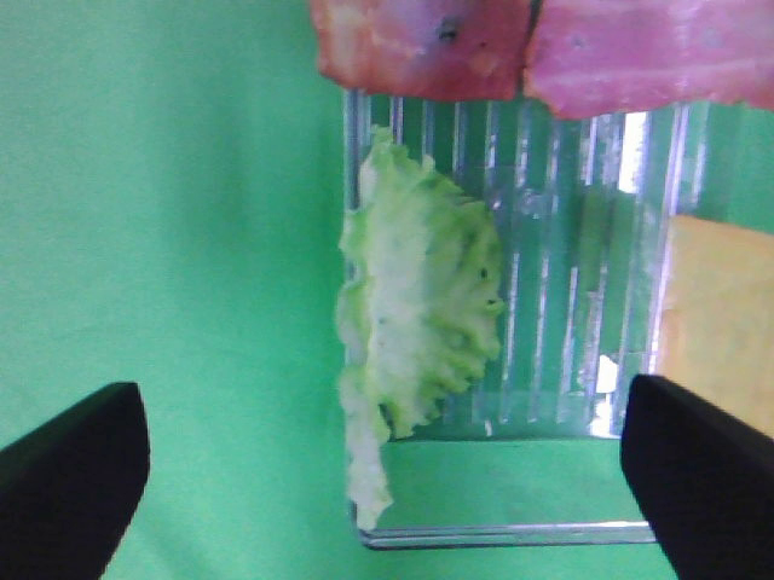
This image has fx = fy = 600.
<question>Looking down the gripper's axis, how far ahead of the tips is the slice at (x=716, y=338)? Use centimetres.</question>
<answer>Approx. 7.5cm.</answer>
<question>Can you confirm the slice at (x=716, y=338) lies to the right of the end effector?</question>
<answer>Yep.</answer>
